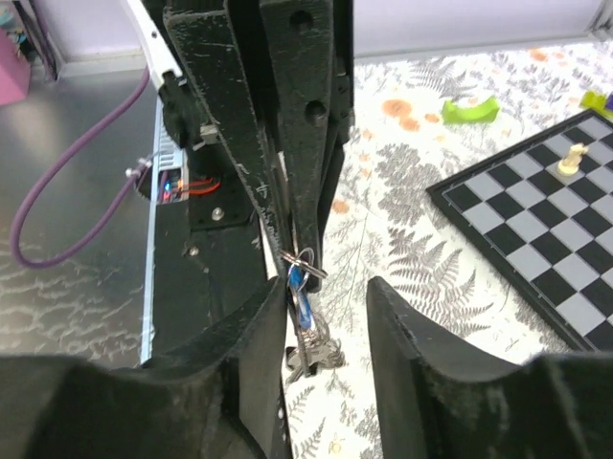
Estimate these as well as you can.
Checking: how far is the spot at pixel (542, 180) from my camera right now (cm)?
50.3 cm

For this image, determine the depth of the spot at pixel (183, 156). Answer in cm.
57.3 cm

If I'm looking through this camera, how far away is the spot at pixel (185, 41) (cm)?
13.5 cm

Need depth of the spot at pixel (488, 127) from the camera. Answer in cm.
59.1 cm

Please estimate how far the spot at pixel (244, 86) lies from the spot at pixel (292, 94). Answer in cm.
1.7 cm

